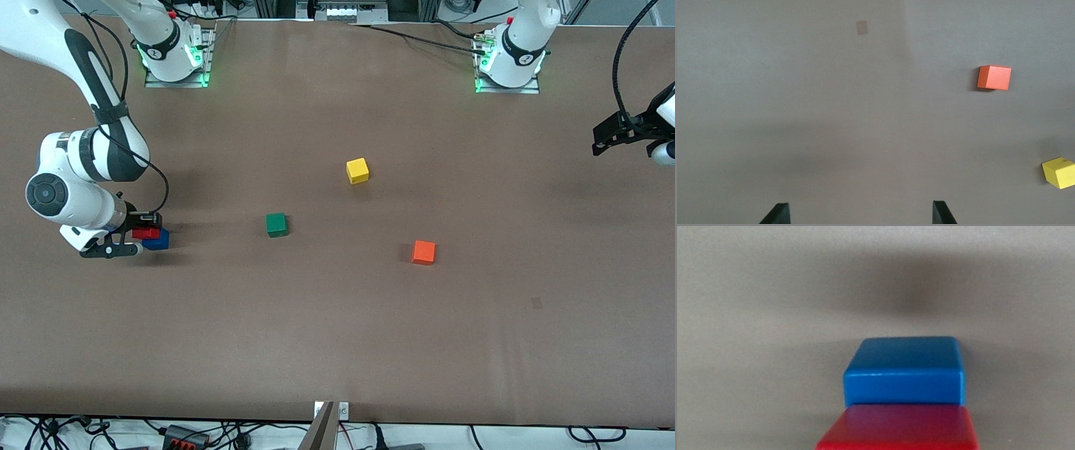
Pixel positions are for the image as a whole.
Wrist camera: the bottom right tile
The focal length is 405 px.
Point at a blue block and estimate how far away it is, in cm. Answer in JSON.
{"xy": [905, 371], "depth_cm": 16.5}
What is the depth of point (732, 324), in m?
0.205
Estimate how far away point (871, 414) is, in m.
0.151
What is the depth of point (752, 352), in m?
0.209
